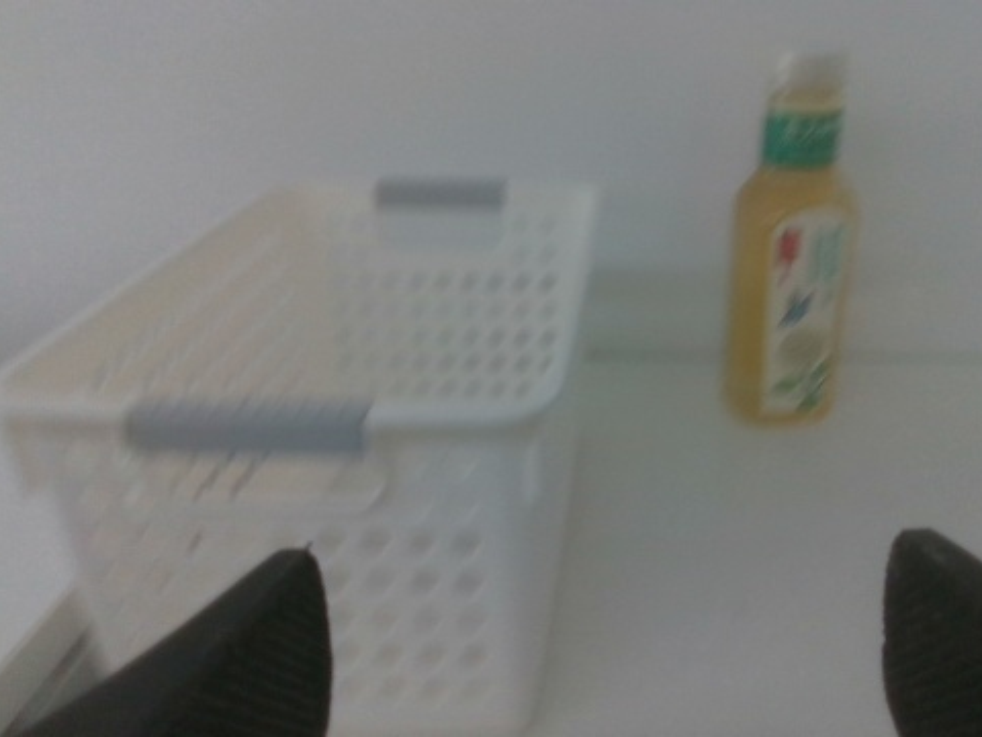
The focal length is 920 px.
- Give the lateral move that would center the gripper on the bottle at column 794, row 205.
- 10.8 centimetres right
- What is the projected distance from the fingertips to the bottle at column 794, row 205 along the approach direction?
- roughly 37.3 centimetres
